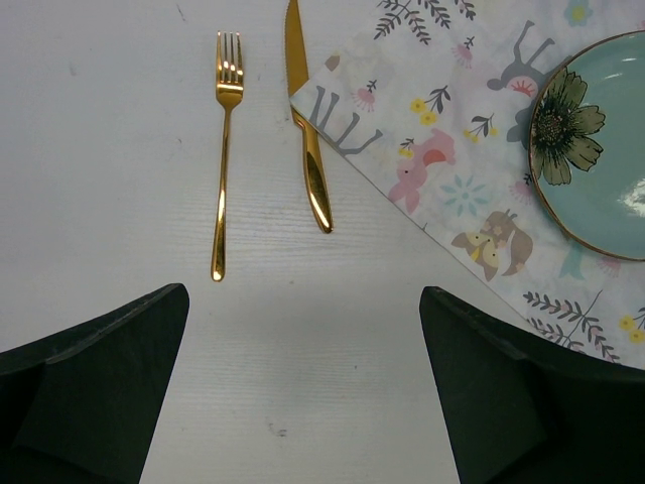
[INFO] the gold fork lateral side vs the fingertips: left
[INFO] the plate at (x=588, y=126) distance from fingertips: 34.5 centimeters
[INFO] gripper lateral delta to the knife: 1.7 centimeters to the left
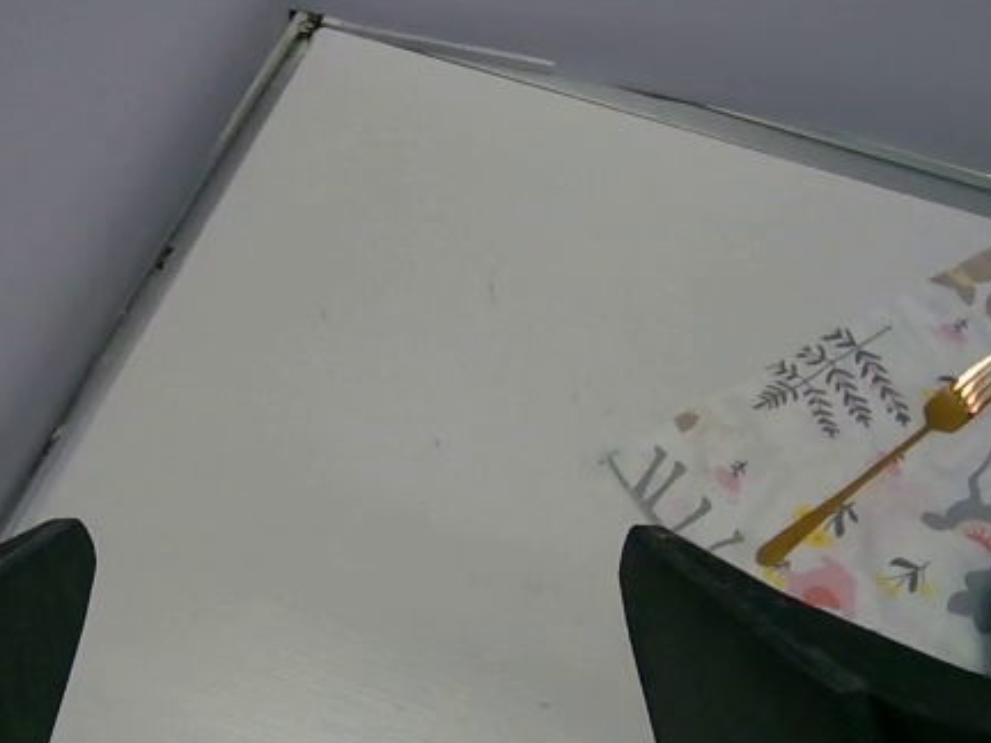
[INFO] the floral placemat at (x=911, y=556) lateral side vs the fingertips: right
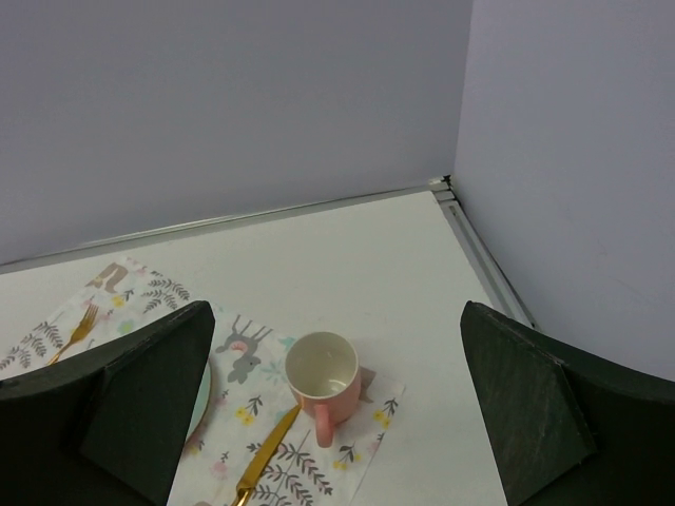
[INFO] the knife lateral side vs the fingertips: left
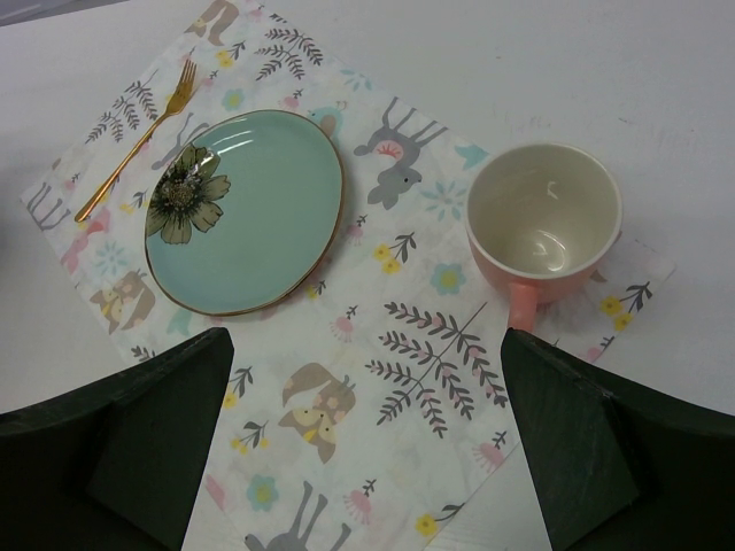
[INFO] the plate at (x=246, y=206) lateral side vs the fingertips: left
